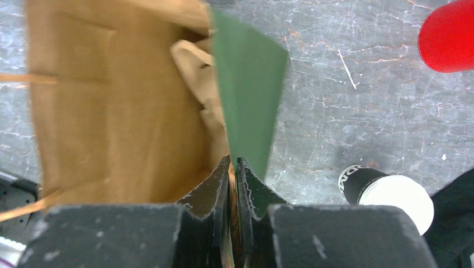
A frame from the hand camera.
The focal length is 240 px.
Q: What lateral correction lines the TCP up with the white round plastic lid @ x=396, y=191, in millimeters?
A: 205 millimeters right.
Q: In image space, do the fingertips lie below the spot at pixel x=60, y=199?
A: No.
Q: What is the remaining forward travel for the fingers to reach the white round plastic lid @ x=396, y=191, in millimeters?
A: About 55 millimeters.
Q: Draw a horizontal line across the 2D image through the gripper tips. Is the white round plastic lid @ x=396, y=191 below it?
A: Yes.
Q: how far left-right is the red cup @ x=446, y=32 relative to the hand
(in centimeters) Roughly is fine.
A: 30 centimeters right.
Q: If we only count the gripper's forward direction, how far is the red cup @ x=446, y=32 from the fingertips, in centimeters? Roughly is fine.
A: About 24 centimeters.
